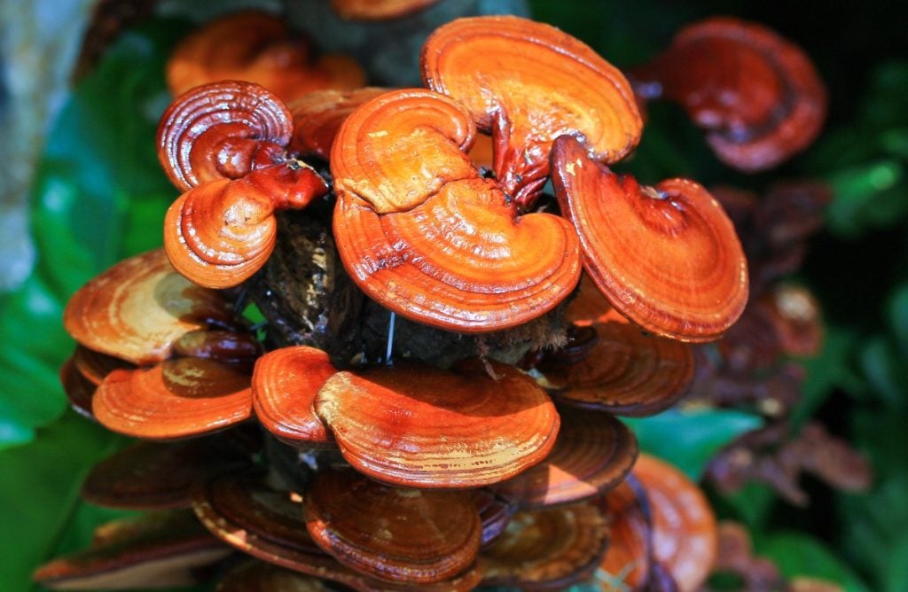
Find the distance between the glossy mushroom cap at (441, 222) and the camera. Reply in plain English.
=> The camera is separated from the glossy mushroom cap at (441, 222) by 544 millimetres.
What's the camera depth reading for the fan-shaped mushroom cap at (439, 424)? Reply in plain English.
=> In this image, the depth of the fan-shaped mushroom cap at (439, 424) is roughly 563 millimetres.
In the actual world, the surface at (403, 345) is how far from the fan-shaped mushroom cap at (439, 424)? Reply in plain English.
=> The surface at (403, 345) and the fan-shaped mushroom cap at (439, 424) sit about 65 millimetres from each other.
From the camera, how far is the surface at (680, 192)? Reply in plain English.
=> The depth of the surface at (680, 192) is 624 millimetres.
